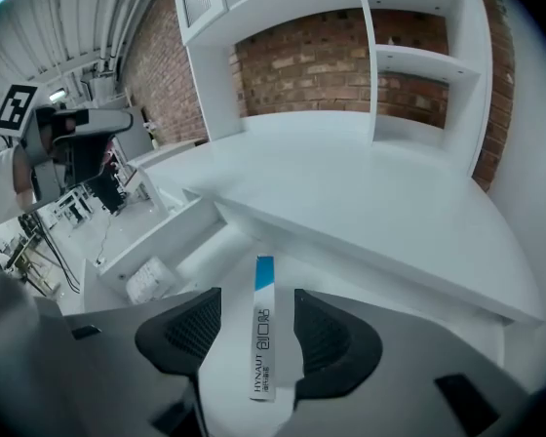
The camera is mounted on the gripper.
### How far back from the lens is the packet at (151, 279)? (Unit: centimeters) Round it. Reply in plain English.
The image puts the packet at (151, 279) at a depth of 19 cm.

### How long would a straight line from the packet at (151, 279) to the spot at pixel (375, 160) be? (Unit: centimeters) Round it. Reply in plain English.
Measured in 3D, the distance from the packet at (151, 279) to the spot at pixel (375, 160) is 46 cm.

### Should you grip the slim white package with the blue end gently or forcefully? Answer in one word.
Gently

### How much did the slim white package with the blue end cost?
I can't tell its price from the photo.

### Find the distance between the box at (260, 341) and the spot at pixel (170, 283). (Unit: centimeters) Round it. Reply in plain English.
The Euclidean distance from the box at (260, 341) to the spot at pixel (170, 283) measures 21 cm.

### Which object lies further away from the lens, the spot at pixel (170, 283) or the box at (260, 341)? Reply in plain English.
From the camera's viewpoint, the farther of the spot at pixel (170, 283) and the box at (260, 341) is the spot at pixel (170, 283).

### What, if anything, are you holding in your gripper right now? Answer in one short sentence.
I don't appear to be holding anything, as there are gaps between my open fingers and the slim white and blue package.

